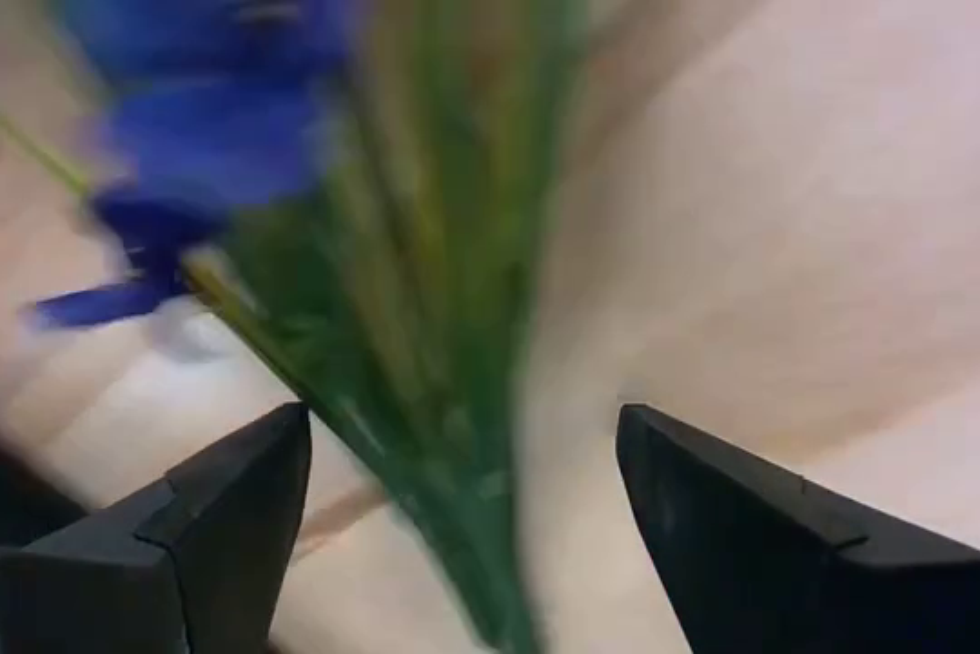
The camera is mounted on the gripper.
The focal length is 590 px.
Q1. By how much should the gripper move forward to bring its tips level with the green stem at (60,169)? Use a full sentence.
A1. Looking down the gripper's axis, the fingertips are behind the green stem at (60,169) by 11 millimeters.

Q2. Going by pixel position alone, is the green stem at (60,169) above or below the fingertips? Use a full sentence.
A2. In the image, the green stem at (60,169) is above the fingertips.

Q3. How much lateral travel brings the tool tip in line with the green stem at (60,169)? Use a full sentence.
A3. To be in line with the green stem at (60,169), the fingertips should slide 74 millimeters to the left.

